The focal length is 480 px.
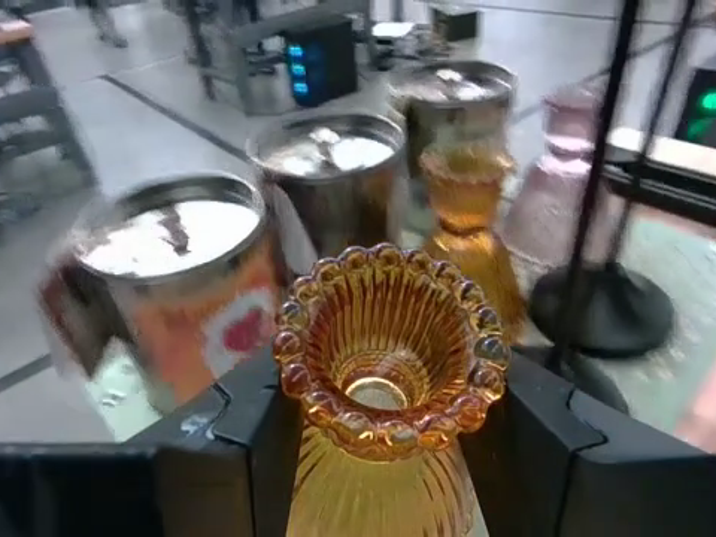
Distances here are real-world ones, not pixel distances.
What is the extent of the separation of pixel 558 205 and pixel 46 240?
2.738m

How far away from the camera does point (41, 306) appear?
0.168m

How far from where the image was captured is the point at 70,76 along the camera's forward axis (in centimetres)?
443.6

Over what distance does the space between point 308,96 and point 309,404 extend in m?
3.400

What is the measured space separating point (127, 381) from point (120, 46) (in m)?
5.871

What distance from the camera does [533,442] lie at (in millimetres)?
68

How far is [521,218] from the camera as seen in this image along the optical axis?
11.35 inches

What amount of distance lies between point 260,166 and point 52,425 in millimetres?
1657

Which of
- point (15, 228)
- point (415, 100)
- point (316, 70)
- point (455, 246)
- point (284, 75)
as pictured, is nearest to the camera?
point (455, 246)

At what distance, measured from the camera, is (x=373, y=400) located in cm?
9.5

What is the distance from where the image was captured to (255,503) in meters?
0.062

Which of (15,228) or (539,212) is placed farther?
(15,228)

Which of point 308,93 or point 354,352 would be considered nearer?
point 354,352

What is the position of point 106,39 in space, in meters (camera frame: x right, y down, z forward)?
(-2.753, -2.508, 5.131)

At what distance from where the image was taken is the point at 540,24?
4.030 metres

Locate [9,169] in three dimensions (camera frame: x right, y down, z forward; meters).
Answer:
(-2.278, -0.649, 3.023)

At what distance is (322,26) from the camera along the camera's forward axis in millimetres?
3072
